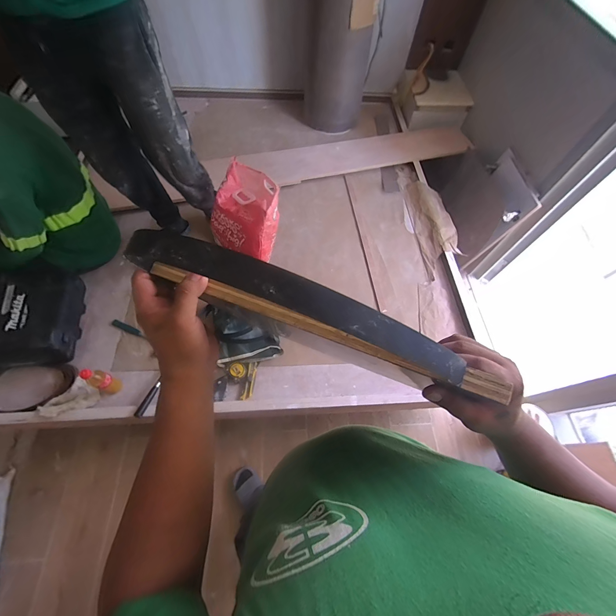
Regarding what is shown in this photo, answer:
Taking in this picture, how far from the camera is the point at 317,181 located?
4.948 feet

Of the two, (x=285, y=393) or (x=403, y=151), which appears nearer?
(x=285, y=393)

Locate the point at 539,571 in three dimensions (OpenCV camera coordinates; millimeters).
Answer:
(138, 157, 171)

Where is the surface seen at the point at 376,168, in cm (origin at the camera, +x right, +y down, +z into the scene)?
(38.1, -77.2, 159.2)

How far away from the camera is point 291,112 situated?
1.78 meters

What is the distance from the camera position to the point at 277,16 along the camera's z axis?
1529 mm

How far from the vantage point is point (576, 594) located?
0.517ft

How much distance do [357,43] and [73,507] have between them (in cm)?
240.5

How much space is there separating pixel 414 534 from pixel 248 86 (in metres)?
2.28

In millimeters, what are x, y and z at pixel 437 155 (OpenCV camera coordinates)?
(685, -808, 1522)

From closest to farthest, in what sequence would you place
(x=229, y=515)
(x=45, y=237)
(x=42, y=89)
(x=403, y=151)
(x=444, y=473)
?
1. (x=444, y=473)
2. (x=42, y=89)
3. (x=45, y=237)
4. (x=229, y=515)
5. (x=403, y=151)

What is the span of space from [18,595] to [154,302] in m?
1.51

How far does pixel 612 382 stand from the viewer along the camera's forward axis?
106.1 centimetres

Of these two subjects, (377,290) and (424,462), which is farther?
(377,290)

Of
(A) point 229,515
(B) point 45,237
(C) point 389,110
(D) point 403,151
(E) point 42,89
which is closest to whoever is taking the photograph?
(E) point 42,89

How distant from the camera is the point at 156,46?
0.70 m

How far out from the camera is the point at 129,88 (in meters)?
0.70

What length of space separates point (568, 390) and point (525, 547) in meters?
1.45

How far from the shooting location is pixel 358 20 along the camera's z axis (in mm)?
1302

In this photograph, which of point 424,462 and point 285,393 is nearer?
point 424,462

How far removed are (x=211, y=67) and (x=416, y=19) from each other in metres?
1.19

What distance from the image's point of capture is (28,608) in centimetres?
101.1

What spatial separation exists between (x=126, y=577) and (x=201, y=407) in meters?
0.15
